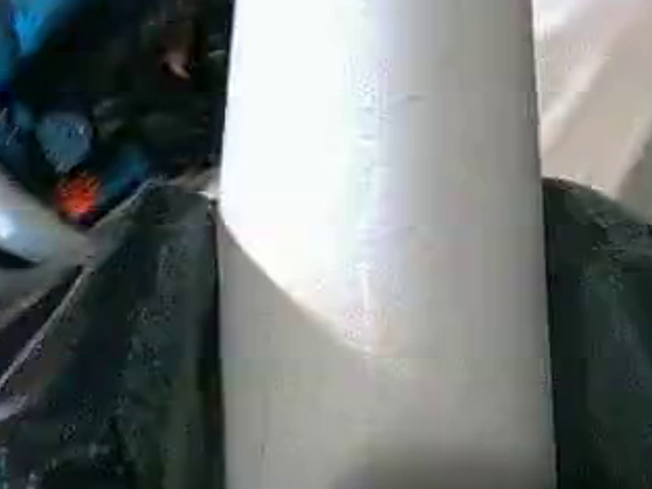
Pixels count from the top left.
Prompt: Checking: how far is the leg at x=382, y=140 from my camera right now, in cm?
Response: Around 9 centimeters.

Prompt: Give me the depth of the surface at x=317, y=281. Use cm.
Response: Around 9 centimeters.

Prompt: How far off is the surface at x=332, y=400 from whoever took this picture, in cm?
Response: Around 8 centimeters.

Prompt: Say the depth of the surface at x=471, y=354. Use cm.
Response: Around 9 centimeters.

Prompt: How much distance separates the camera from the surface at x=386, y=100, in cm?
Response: Around 9 centimeters.

